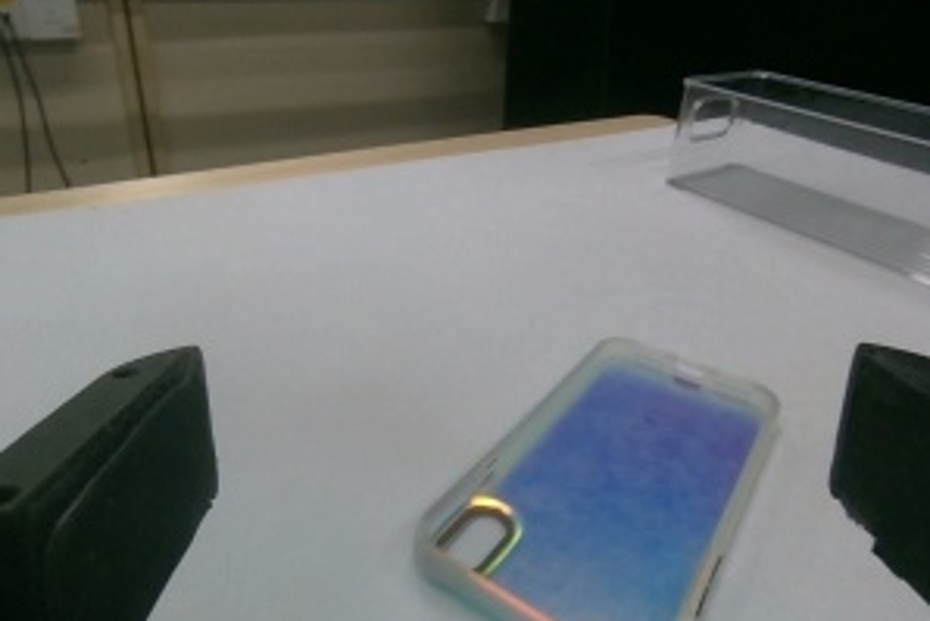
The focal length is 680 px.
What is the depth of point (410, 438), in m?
0.239
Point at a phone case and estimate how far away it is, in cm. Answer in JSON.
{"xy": [575, 538], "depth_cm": 20.3}
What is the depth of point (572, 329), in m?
0.309
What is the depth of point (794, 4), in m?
1.101
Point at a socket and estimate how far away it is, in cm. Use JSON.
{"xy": [42, 10], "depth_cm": 118.6}
